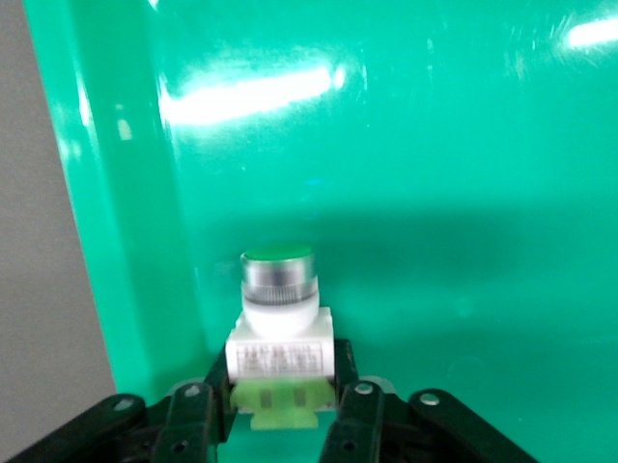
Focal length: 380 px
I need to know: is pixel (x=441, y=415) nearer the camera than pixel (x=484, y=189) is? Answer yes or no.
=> yes
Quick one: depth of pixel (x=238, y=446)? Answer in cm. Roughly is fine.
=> 16 centimetres
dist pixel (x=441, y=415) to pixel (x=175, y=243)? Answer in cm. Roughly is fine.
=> 11 centimetres
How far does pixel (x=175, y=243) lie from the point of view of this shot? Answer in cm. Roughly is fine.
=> 14 centimetres
